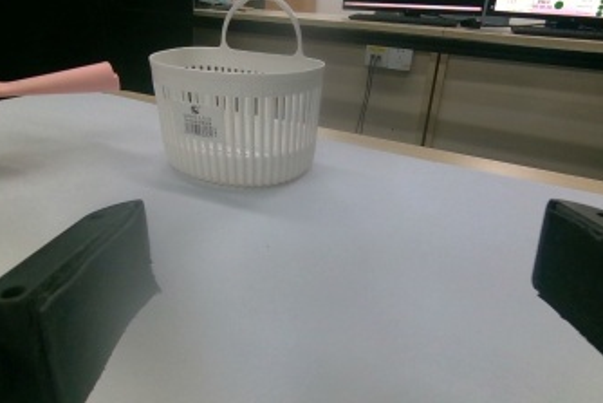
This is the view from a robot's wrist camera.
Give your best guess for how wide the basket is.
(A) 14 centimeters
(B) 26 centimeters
A
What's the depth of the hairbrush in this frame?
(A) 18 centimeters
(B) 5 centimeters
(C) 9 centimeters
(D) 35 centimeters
D
